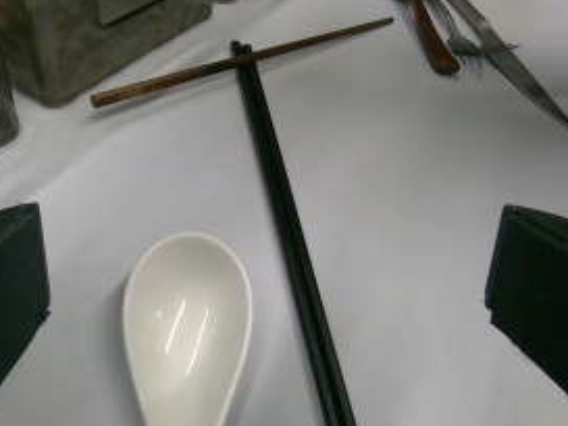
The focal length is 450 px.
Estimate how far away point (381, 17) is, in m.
0.352
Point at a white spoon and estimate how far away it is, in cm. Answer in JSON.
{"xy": [186, 325], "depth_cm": 14.6}
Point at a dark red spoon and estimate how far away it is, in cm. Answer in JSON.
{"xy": [410, 3], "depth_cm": 36.2}
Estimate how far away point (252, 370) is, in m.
0.152
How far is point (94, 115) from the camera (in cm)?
23.2
